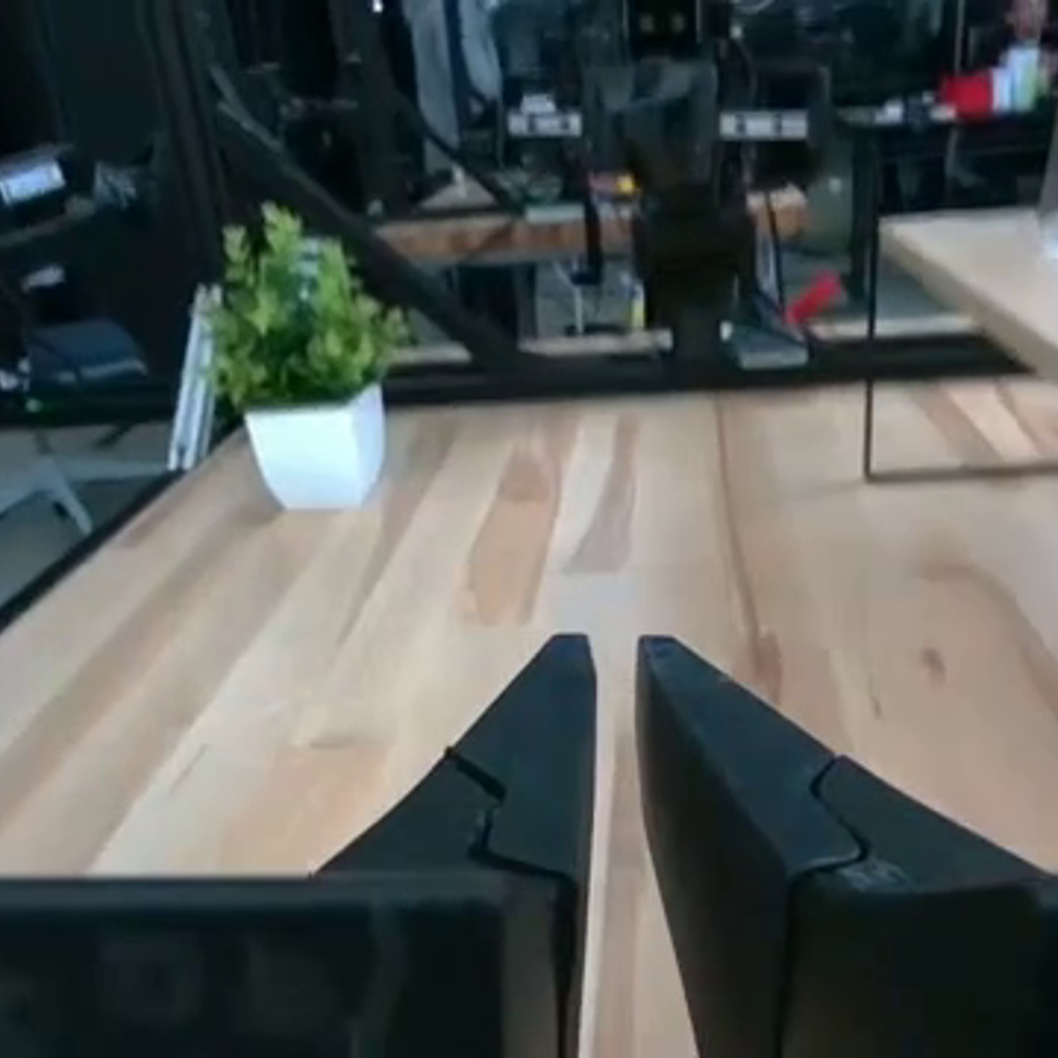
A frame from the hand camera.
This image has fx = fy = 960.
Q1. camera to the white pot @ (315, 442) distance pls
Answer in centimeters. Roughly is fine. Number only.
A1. 57

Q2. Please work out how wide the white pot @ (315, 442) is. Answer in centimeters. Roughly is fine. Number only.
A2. 8

